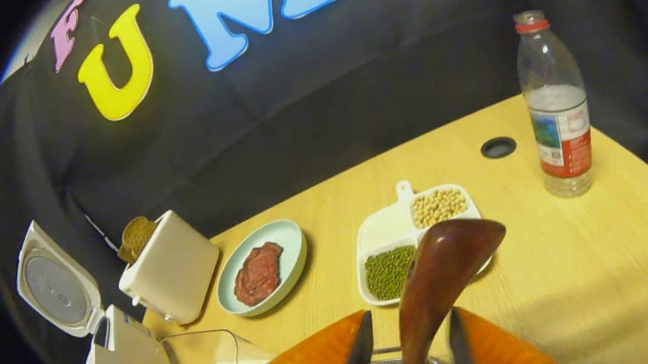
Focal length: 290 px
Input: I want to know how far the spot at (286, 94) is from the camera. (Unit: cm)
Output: 55.9 cm.
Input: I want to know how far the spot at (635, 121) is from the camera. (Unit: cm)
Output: 29.2 cm.
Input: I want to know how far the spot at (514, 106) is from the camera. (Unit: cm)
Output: 42.7 cm.
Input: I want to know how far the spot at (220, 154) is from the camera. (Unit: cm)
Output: 66.6 cm.
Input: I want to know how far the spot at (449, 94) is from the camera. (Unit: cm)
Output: 50.0 cm.
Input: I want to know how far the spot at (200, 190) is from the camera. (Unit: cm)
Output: 73.5 cm.
